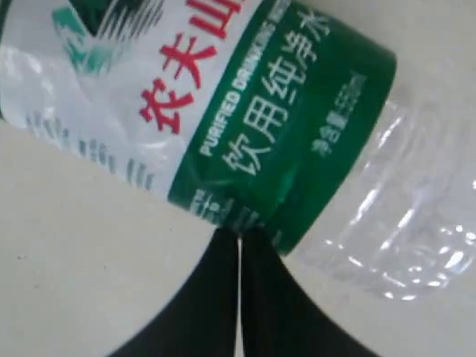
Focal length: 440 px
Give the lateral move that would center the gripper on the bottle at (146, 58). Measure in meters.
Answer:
0.024 m to the left
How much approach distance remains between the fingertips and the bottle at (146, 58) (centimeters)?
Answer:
Approx. 1.1 cm
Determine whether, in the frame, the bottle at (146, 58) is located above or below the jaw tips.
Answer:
Above
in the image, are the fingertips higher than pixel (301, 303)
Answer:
Yes
